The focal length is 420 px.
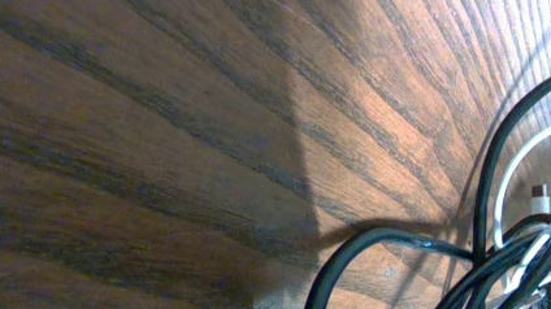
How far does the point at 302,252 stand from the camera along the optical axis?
0.098 metres

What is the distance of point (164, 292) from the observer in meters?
0.074

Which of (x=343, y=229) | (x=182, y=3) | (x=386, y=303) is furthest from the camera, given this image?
(x=386, y=303)

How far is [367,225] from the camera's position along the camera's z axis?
11.4 cm

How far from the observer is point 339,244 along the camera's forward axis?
108 mm

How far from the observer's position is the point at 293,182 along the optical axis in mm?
87

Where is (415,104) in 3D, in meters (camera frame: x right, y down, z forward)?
(0.037, -0.013, 0.110)

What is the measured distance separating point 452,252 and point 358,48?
9.8 centimetres

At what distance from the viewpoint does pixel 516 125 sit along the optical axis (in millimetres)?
166

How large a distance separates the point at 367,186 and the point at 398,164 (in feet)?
0.044

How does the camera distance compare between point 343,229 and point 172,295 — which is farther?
point 343,229

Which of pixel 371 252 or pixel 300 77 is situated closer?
pixel 300 77

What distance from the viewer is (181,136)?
66 mm

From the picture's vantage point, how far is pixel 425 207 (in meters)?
0.136

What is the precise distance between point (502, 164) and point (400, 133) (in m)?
0.087

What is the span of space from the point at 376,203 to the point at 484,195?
67 millimetres

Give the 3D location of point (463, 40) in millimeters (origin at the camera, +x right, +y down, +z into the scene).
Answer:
(52, -32, 116)
